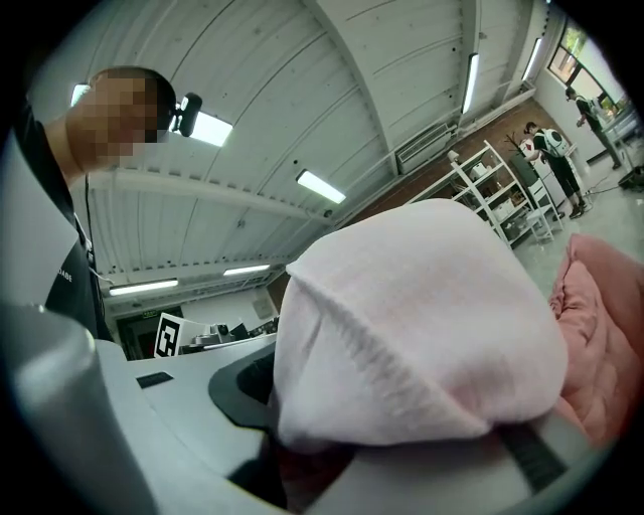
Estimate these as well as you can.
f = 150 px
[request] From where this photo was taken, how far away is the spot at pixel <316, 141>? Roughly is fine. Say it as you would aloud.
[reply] six feet
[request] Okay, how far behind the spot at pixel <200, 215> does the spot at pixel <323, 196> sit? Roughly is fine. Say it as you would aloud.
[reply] four feet
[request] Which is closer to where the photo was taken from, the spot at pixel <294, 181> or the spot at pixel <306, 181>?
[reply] the spot at pixel <306, 181>
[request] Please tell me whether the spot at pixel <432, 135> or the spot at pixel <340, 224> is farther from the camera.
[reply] the spot at pixel <340, 224>
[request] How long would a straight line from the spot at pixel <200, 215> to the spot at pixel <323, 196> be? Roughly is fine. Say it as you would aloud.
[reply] eight feet
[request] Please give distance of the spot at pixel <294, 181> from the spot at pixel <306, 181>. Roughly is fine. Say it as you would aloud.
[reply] two feet
